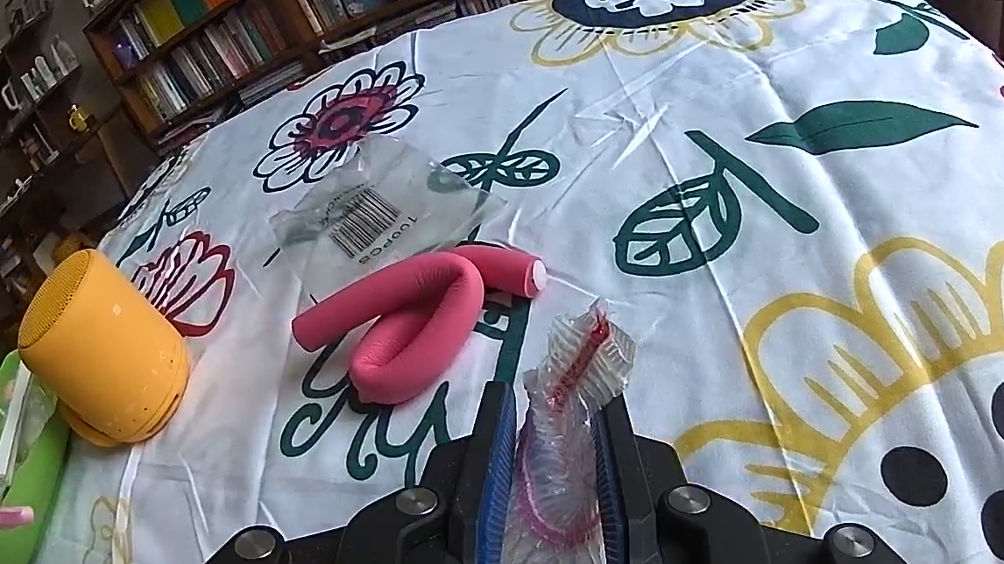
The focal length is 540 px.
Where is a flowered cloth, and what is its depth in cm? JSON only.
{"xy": [896, 306], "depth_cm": 14.9}
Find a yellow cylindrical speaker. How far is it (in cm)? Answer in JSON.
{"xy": [113, 361], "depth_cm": 17.6}
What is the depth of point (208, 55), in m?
1.46
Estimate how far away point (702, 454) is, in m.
0.14
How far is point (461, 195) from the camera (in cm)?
25.0
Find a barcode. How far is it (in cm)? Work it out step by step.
Location: (366, 219)
Edges: (343, 252), (381, 197)
Size in the image = √((381 − 343)² + (252 − 197)²) = 67 px
Physical size ≈ 3.3 cm
Depth = focal length × physical size / size in the image = 540 × 3.3 / 67 = 26.6 cm
